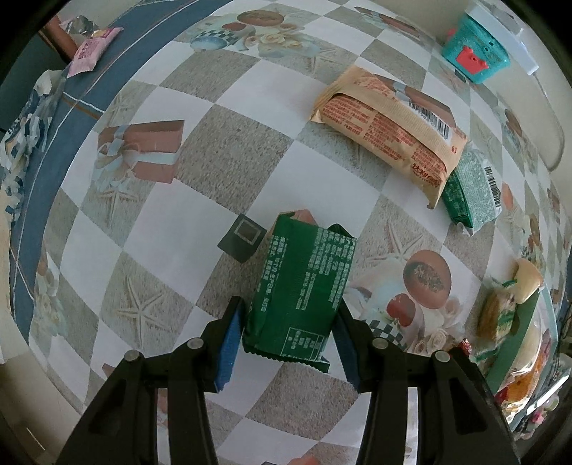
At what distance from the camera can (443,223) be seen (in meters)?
0.137

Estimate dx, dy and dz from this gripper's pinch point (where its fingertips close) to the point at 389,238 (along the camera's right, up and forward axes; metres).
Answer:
(0.069, 0.040, 0.003)

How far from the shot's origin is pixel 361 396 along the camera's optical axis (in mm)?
128

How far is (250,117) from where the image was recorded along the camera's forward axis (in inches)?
5.15

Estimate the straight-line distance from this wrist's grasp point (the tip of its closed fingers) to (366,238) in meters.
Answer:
0.065

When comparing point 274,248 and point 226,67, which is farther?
point 226,67

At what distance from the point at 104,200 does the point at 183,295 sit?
0.326 ft

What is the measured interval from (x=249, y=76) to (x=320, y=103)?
0.067 m

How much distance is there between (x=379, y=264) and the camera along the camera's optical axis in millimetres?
132

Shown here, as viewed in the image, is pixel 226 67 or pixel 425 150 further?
pixel 226 67

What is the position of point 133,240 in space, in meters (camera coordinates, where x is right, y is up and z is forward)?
(-0.103, 0.003, 0.123)

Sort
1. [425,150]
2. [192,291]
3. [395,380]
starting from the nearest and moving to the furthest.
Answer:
[395,380], [425,150], [192,291]

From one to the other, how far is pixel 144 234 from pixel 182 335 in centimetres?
7.1

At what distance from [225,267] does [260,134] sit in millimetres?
88

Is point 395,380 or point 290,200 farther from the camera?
point 290,200

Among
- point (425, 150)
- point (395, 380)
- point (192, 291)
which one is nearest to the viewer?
point (395, 380)

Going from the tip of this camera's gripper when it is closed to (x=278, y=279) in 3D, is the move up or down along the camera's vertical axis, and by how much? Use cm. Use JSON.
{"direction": "up", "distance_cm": 1.9}

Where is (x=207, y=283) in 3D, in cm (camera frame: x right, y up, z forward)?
(-4.7, -2.3, 12.6)

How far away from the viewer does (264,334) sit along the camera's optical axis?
100 millimetres

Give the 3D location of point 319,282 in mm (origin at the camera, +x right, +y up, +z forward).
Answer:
(16, -17, 102)

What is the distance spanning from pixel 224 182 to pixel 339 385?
0.511 ft

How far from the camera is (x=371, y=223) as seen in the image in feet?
0.436

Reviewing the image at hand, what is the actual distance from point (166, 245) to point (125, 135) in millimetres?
104

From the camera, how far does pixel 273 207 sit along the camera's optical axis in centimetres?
13.0

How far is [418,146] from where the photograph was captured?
0.329ft

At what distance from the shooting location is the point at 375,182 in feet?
0.440

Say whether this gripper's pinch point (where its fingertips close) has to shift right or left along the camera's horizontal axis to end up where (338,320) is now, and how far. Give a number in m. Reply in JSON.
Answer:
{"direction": "right", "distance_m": 0.026}
